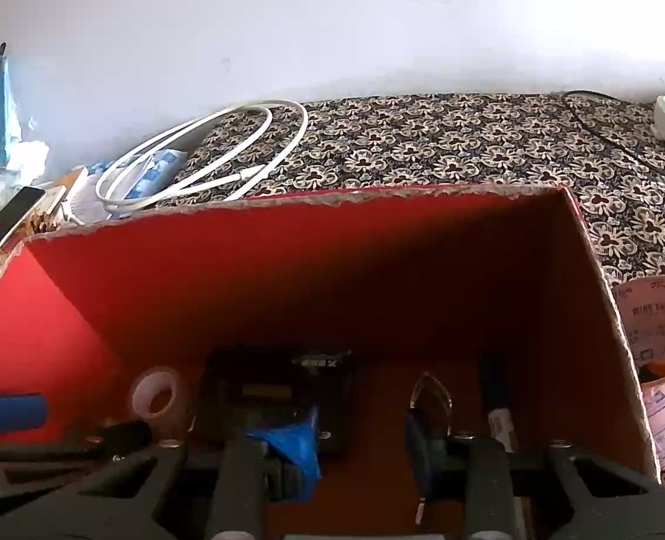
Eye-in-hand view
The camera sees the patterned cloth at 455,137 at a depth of 41.4 centimeters.
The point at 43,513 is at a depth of 5.1 centimeters.
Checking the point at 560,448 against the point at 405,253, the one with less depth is the point at 560,448.
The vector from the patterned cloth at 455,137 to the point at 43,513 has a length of 43.5 centimeters.
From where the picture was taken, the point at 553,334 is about 15.8 centimeters away.
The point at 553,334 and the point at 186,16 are 55.7 centimeters apart.
